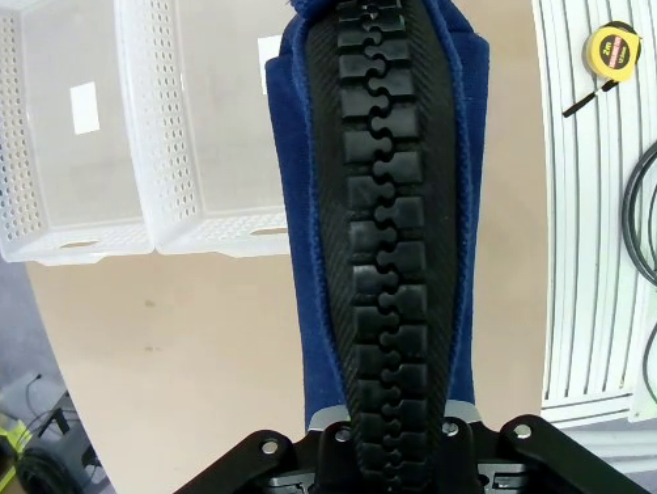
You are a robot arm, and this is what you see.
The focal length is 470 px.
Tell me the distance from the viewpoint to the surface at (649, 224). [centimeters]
49 cm

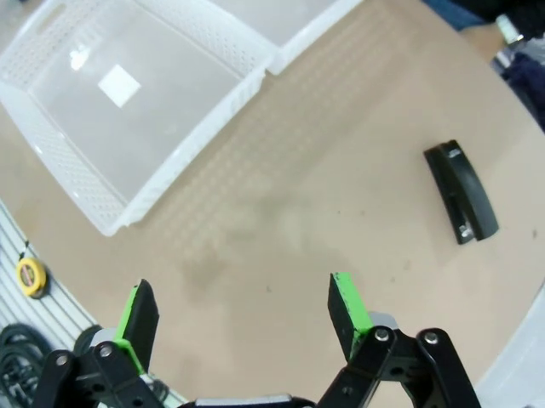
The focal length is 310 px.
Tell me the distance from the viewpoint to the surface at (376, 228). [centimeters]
32 cm

